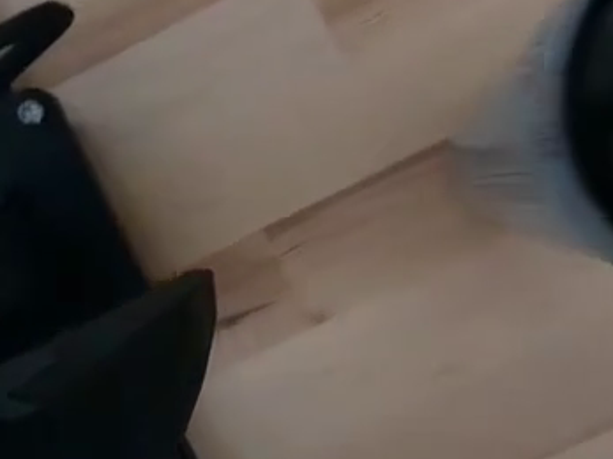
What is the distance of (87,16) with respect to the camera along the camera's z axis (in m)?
0.25

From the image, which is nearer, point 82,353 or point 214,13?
point 82,353

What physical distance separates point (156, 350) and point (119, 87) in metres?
0.20

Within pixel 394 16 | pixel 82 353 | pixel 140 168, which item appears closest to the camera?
pixel 82 353

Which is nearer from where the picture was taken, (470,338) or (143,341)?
(143,341)

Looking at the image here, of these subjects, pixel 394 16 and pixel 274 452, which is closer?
pixel 394 16

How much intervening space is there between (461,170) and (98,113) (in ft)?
0.52

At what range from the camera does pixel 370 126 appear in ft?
0.79

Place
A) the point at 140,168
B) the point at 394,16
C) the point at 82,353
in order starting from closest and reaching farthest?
the point at 82,353
the point at 394,16
the point at 140,168

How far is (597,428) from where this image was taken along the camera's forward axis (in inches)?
9.48

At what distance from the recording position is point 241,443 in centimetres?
26.6

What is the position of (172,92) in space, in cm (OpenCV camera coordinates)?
(-5.7, -5.9, 25.1)

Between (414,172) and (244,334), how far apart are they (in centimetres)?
10.3

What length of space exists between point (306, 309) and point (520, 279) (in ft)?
0.31

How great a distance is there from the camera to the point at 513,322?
24.1cm

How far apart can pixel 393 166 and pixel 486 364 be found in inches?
3.76

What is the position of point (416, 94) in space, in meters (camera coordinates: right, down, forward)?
(0.046, -0.057, 0.235)

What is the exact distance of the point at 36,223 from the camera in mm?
240

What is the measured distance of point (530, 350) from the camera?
241 millimetres

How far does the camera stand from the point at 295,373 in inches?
10.18

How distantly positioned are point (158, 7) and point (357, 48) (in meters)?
0.09

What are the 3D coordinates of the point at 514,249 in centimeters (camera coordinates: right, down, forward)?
(8.9, 0.9, 23.7)

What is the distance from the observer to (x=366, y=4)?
0.23 metres
